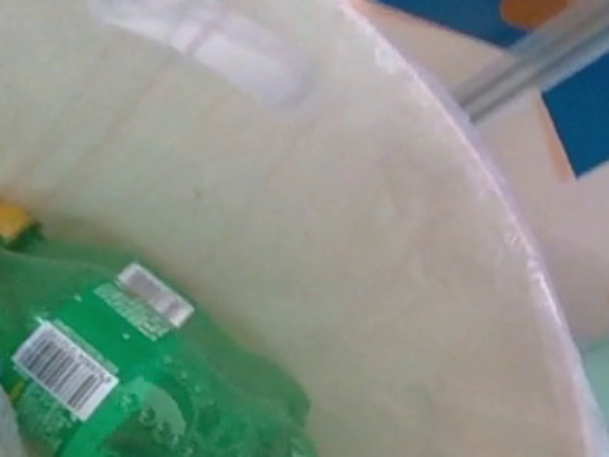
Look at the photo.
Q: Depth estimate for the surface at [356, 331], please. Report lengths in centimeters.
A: The surface at [356, 331] has a depth from the camera of 34.6 centimeters.
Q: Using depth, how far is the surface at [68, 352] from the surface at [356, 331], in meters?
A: The segment joining the surface at [68, 352] and the surface at [356, 331] has a length of 0.123 meters.
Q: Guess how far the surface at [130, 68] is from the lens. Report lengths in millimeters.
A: In camera coordinates, the surface at [130, 68] has a depth of 307 millimeters.
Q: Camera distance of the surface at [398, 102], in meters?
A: The surface at [398, 102] is at a depth of 0.309 meters.
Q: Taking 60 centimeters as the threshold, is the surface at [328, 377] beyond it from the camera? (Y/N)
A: N.
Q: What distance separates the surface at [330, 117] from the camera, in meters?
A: The camera sees the surface at [330, 117] at a depth of 0.320 meters.
